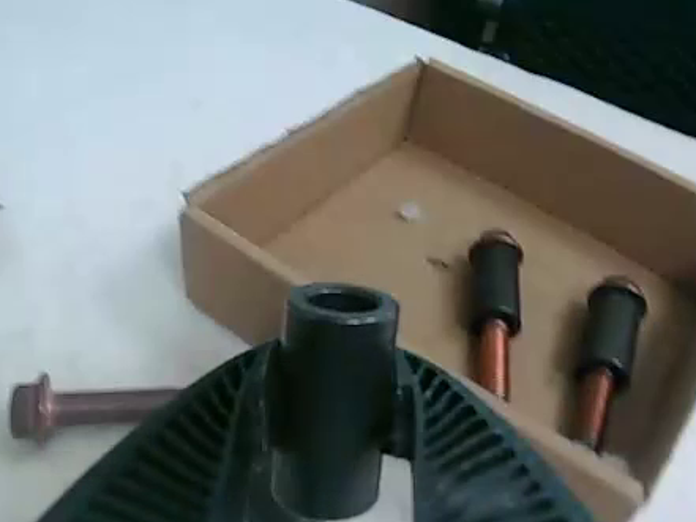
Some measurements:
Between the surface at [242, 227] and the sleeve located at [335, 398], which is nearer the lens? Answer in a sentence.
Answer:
That's the sleeve located at [335, 398].
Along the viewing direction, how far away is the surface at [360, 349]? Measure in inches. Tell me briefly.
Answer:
4.5 inches or so.
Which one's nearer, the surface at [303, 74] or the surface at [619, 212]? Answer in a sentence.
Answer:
The nearer one is the surface at [619, 212].
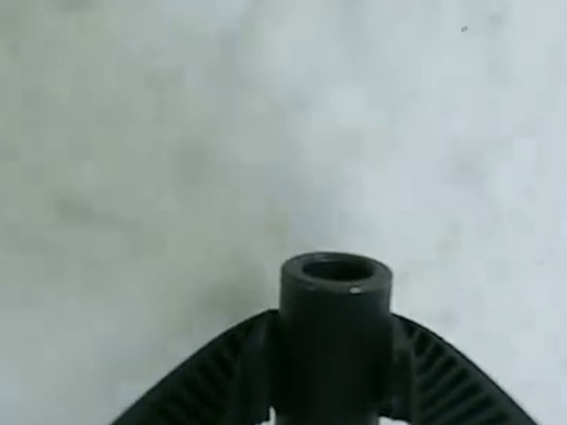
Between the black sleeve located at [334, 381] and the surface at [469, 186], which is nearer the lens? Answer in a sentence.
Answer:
That's the black sleeve located at [334, 381].
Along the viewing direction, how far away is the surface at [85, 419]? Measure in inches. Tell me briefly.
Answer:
6.0 inches or so.
